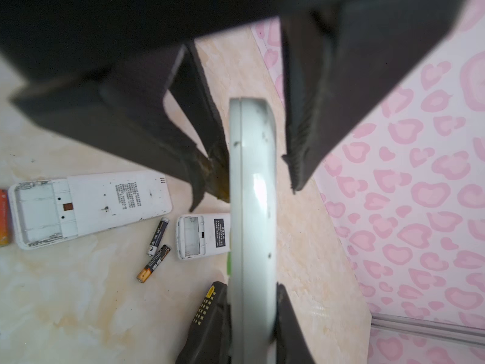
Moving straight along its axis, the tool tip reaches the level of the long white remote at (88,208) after 10.2 cm.
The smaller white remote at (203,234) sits 19.5 cm from the gripper's fingertips.
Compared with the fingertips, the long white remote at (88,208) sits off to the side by 15.2 cm left.
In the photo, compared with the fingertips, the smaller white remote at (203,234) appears higher.
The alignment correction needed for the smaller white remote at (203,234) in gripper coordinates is 6.2 cm left and 9.7 cm down.
